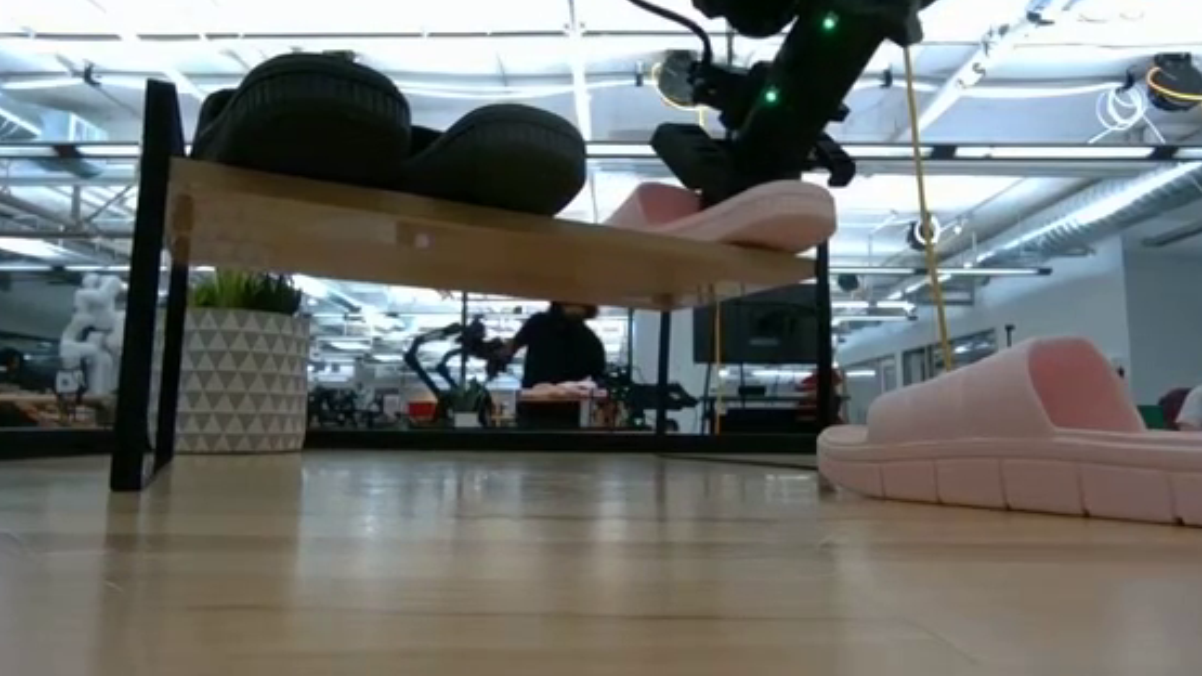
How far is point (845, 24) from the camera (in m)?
0.440
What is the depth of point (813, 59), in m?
0.458
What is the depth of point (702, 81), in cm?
51.5
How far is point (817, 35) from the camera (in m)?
0.451
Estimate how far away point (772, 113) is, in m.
0.488
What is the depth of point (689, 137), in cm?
47.9
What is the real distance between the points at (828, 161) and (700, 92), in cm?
11.7
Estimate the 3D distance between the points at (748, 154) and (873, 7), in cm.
12.0
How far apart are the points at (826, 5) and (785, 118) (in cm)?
7.2
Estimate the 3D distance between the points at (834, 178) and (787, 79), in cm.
10.7
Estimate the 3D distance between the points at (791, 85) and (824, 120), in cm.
3.6
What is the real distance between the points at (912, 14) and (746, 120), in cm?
12.2
